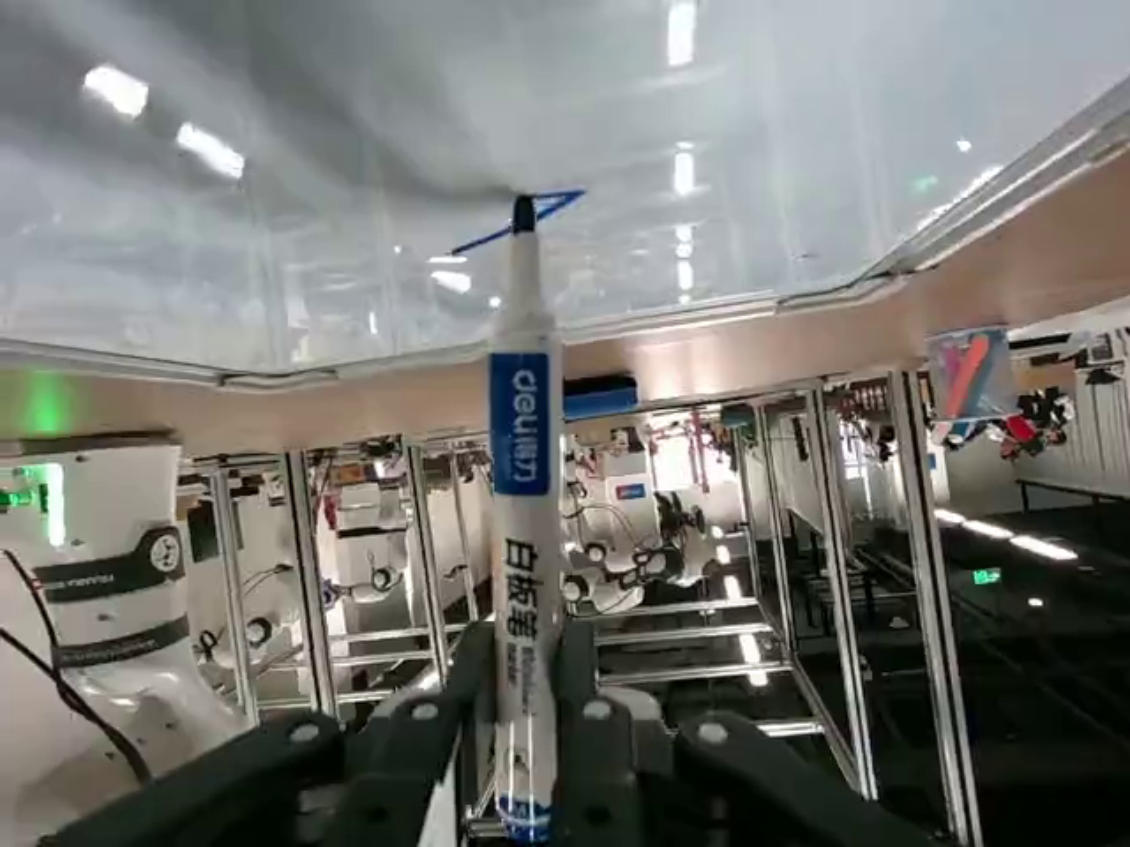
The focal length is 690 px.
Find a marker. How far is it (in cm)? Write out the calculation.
Position in the image: (523, 510)
Edges: (492, 515), (561, 514)
Size in the image = √((561 − 492)² + (515 − 514)²) = 69 px
Actual size ≈ 1.3 cm
Distance from the camera = focal length × actual size / size in the image = 690 × 1.3 / 69 = 13.0 cm
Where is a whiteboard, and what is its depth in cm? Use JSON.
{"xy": [316, 140], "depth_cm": 10.7}
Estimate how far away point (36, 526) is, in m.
0.626
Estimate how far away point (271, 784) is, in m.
0.094
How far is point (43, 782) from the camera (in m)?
0.587
